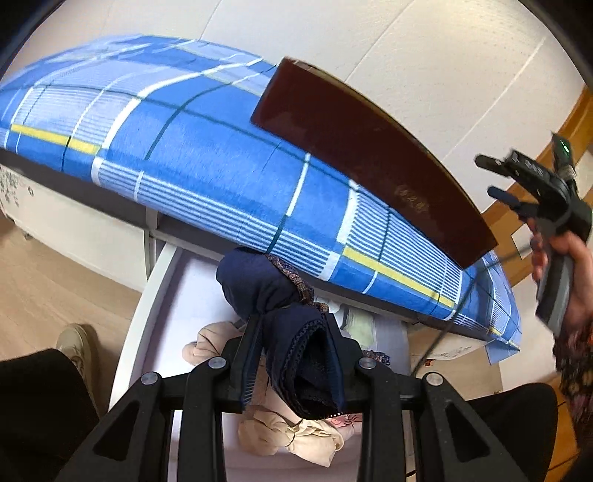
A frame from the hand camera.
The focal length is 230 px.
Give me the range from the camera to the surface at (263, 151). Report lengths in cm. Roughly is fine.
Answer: It's 14 centimetres away.
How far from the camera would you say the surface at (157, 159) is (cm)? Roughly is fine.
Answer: About 12 centimetres from the camera.
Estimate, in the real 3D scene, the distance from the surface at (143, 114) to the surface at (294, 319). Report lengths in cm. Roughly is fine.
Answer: That's roughly 16 centimetres.
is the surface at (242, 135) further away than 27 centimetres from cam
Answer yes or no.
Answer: no
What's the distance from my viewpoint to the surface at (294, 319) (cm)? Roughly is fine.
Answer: Depth: 10 centimetres.
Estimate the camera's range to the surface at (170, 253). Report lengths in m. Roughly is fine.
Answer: That's 0.25 metres.
